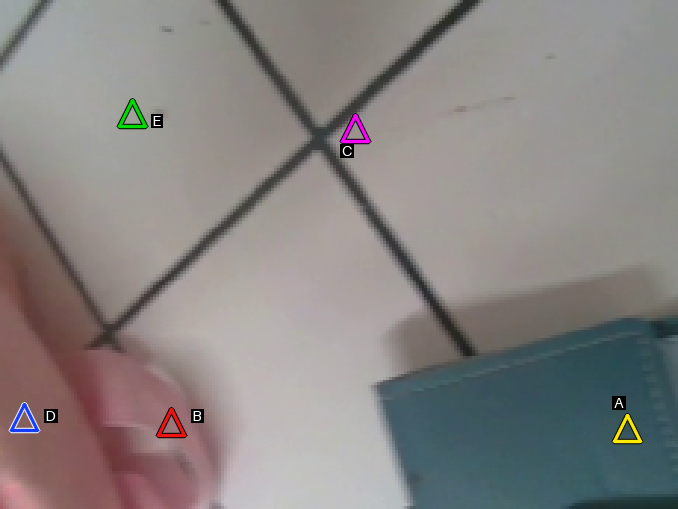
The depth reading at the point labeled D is 16.7 centimetres.
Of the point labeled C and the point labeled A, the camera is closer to the point labeled A.
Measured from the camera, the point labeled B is 18.8 centimetres away.
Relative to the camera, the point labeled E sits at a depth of 20.5 centimetres.
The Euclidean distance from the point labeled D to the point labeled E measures 9.8 centimetres.
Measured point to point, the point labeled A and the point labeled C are 10.2 centimetres apart.
